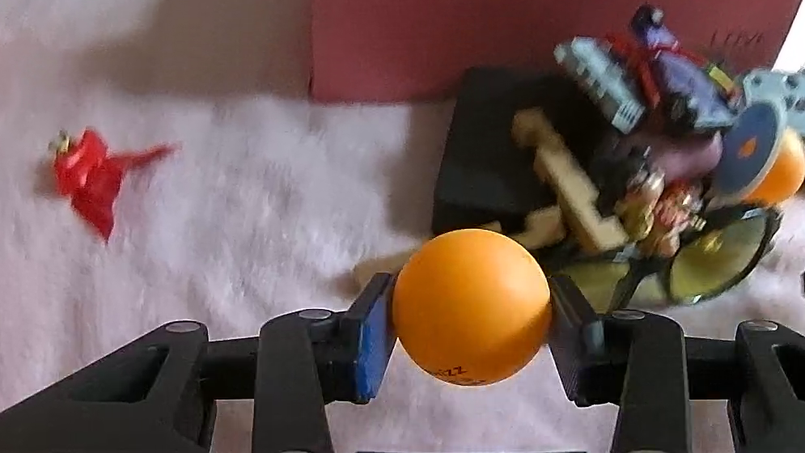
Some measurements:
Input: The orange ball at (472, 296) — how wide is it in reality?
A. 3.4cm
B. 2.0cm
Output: A.
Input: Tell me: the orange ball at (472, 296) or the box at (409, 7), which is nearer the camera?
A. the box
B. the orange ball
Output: B.
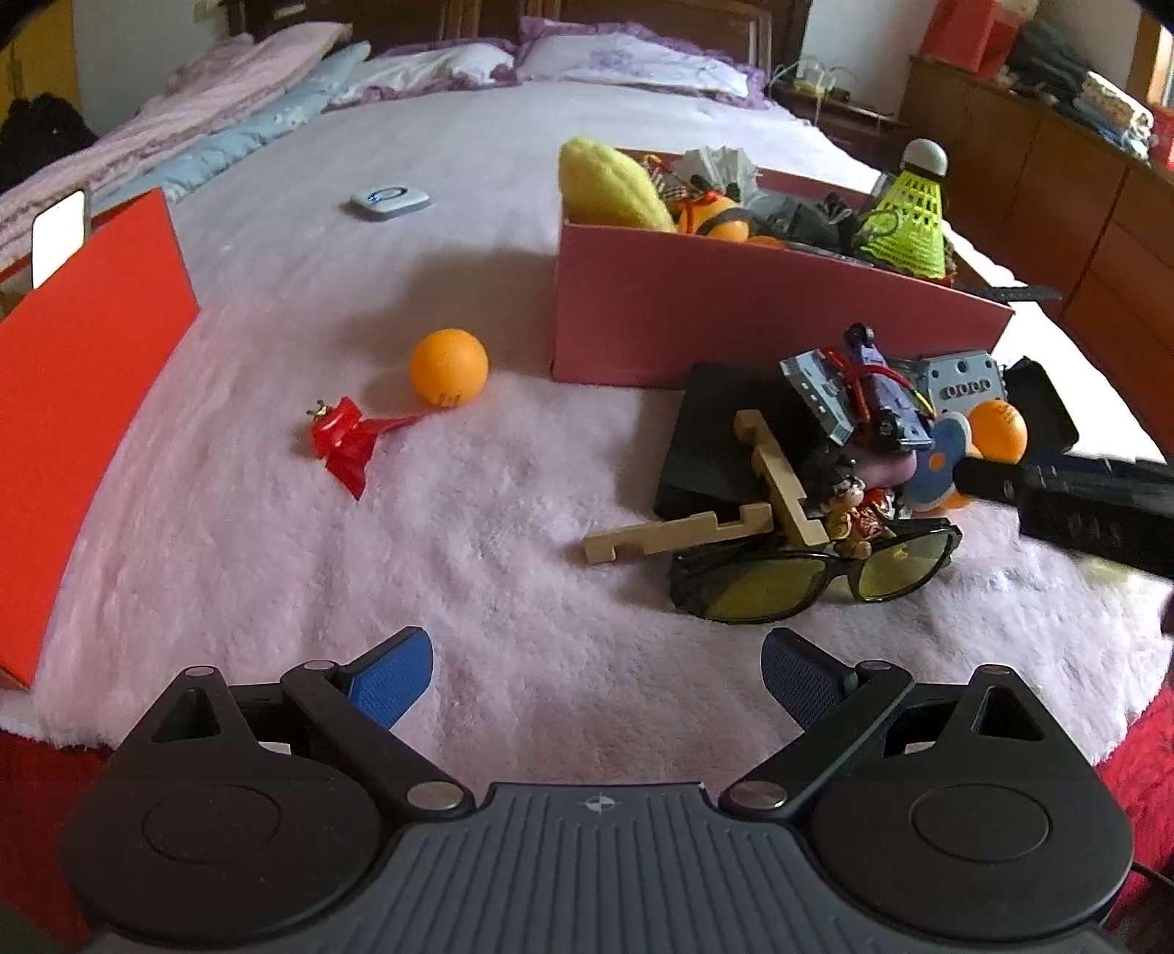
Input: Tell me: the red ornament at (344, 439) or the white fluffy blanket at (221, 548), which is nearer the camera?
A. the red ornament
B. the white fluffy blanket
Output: B.
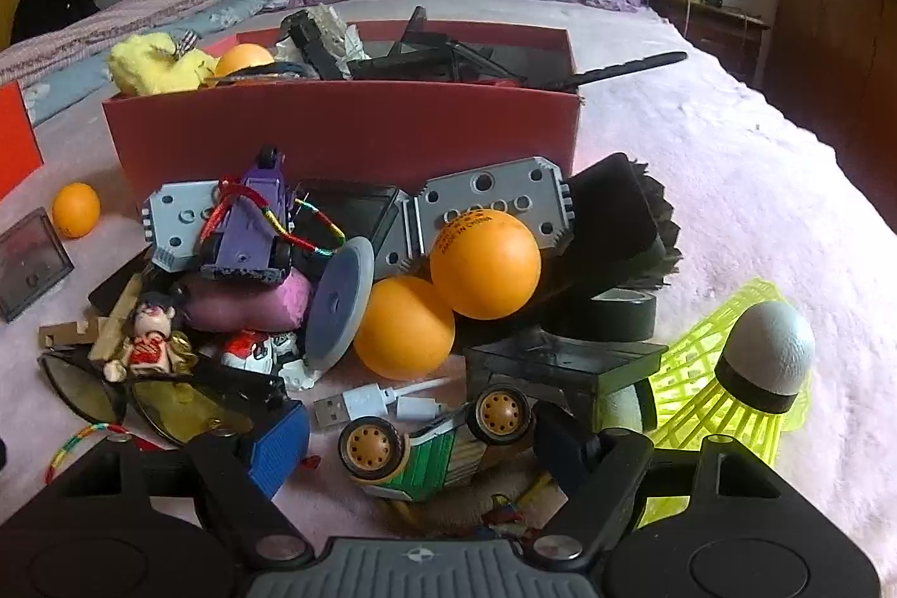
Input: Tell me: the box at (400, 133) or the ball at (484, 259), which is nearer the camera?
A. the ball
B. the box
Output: A.
